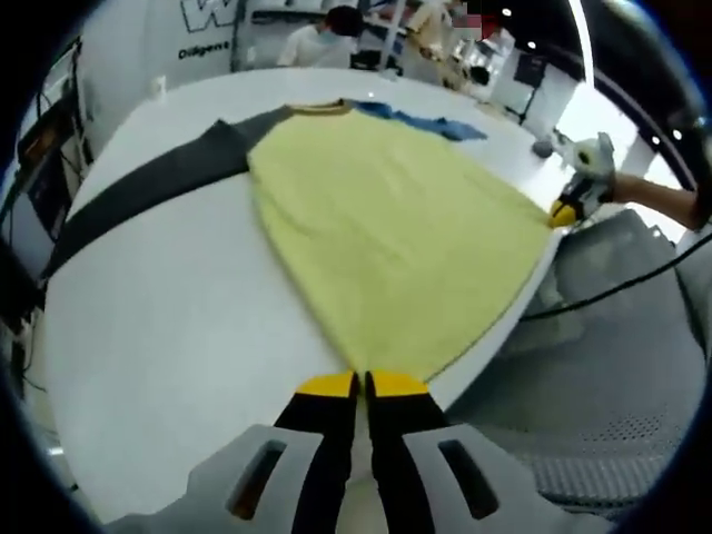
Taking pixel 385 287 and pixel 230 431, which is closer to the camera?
pixel 230 431

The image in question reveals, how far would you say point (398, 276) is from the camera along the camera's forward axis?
17.1 centimetres

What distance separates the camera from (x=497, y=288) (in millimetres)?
190

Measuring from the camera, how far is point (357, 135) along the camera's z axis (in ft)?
1.01

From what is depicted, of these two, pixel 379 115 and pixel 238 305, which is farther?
pixel 379 115

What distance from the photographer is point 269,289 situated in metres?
0.15

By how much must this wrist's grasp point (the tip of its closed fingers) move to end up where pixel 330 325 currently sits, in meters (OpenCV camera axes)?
(-0.016, -0.015, 0.015)

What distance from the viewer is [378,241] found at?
18.6 cm

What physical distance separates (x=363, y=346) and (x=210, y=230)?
0.15m

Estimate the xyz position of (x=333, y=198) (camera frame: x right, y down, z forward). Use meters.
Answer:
(-0.026, -0.061, 0.206)

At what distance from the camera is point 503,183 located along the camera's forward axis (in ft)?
1.12

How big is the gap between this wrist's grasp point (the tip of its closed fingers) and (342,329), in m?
0.02

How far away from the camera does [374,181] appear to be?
239 millimetres

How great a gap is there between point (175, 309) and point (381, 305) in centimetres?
14.1

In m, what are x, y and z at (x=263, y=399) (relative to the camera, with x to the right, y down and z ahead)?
(-0.054, 0.073, 0.107)

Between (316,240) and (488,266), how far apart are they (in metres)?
0.16

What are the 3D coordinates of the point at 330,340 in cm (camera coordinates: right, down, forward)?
(-1.8, 4.4, 13.6)

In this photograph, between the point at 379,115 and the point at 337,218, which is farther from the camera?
the point at 379,115

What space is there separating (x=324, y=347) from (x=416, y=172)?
9.24 inches

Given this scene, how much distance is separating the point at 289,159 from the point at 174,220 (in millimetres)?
137

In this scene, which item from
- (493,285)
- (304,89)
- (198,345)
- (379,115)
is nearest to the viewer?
(198,345)

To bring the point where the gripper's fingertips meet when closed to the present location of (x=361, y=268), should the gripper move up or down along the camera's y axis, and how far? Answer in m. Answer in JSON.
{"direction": "up", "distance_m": 0.049}

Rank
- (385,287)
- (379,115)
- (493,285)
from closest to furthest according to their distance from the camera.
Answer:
(385,287), (493,285), (379,115)

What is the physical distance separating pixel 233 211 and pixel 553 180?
85.8 centimetres

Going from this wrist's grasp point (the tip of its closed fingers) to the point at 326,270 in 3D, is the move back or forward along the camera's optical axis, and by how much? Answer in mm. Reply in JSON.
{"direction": "forward", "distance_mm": 38}

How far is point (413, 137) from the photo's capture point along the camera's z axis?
35.4cm

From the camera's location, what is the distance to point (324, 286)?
0.507ft
